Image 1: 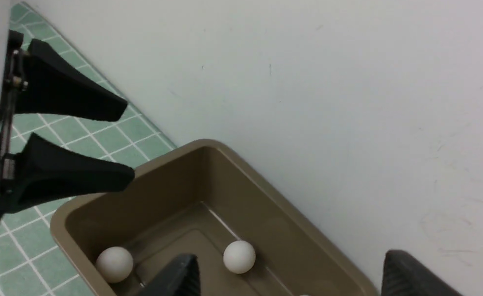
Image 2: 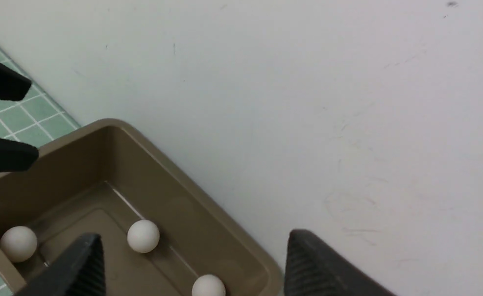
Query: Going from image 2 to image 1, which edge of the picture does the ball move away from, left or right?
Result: left
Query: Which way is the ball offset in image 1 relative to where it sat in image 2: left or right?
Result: right
